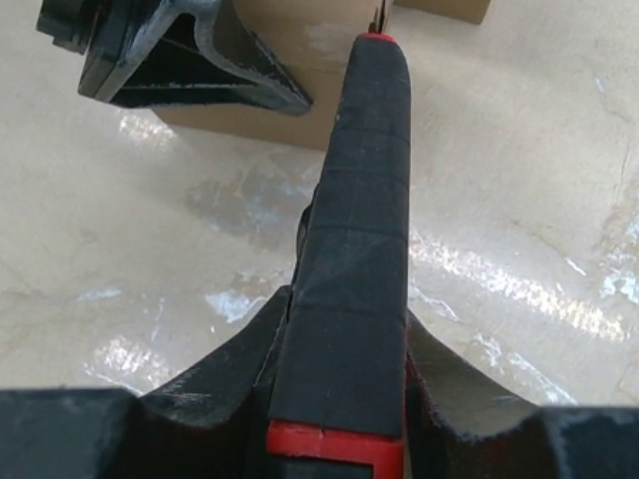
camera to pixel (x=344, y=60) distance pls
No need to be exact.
20 cm

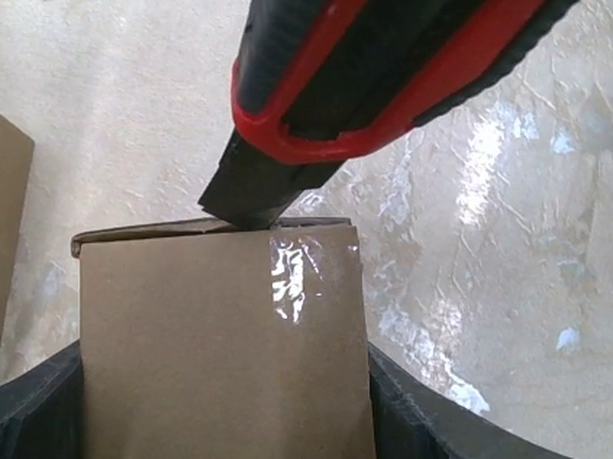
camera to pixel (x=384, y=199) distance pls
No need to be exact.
23 cm

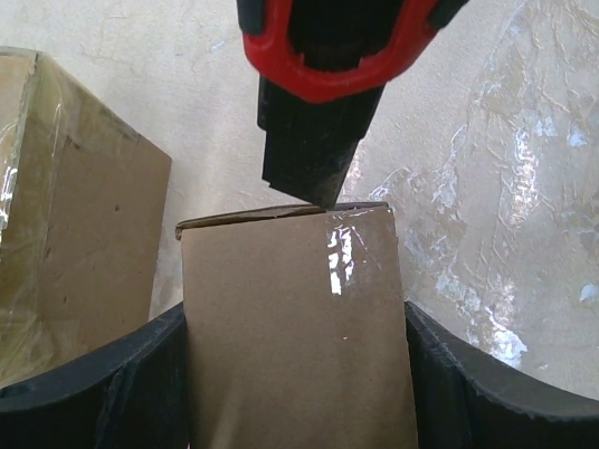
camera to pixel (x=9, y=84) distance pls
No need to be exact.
15 cm

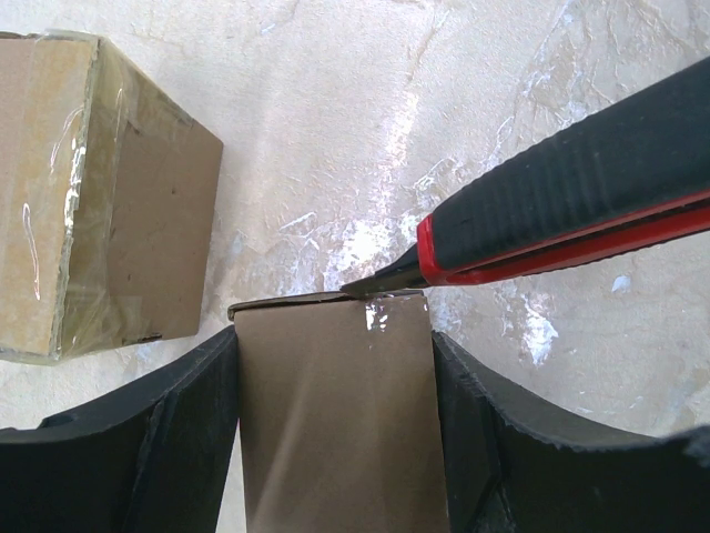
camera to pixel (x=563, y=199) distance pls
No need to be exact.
7 cm

